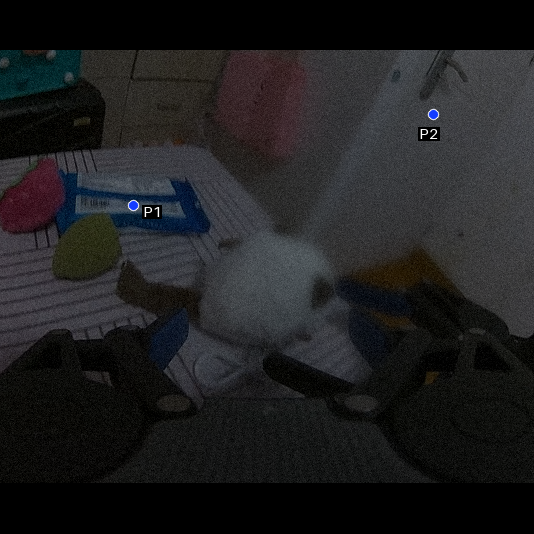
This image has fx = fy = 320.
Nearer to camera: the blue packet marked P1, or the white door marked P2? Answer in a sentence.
Comparing the blue packet marked P1 with the white door marked P2, the nearer to the camera is the blue packet.

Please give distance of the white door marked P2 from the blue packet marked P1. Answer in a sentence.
The blue packet marked P1 lies at a distance from the white door marked P2 of about 36.6 inches.

